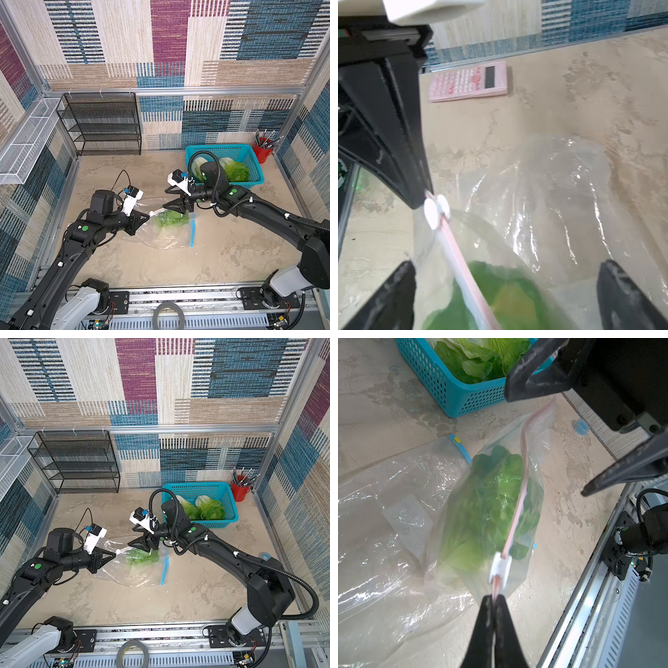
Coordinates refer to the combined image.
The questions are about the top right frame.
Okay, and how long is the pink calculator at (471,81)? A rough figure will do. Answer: Approximately 16 cm
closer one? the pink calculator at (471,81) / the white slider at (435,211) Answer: The white slider
